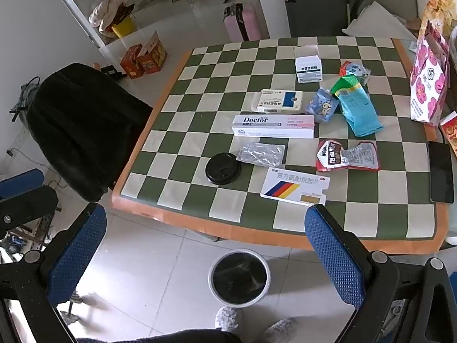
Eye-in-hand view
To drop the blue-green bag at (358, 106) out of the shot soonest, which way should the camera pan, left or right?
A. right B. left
B

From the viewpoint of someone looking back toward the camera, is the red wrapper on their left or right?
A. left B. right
A

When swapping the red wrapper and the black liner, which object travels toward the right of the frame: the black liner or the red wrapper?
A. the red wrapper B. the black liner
B

